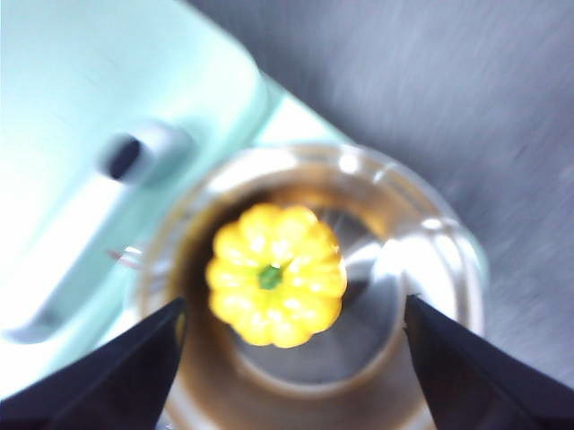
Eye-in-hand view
(1) Compute the depth of the pumpkin at x=275, y=285 in camera coordinates. In mm, please. Roughly is fine.
Solution: About 211 mm
(2) dist point x=302, y=45 to the pumpkin at x=275, y=285? In mm, please. Roughly is fine.
Solution: About 211 mm
(3) Which of these is closer to the viewer: point x=70, y=227 or point x=17, y=94?
Solution: Point x=70, y=227
(4) Point x=243, y=52 is how far from the camera? In mm, please. Roughly is fine.
Solution: About 236 mm
(5) Which is nearer to the camera, would you say: point x=103, y=293 or point x=302, y=45?
Solution: Point x=103, y=293
(6) How far is point x=70, y=227 to point x=103, y=293? In mm, please. Roughly is fine.
Solution: About 58 mm
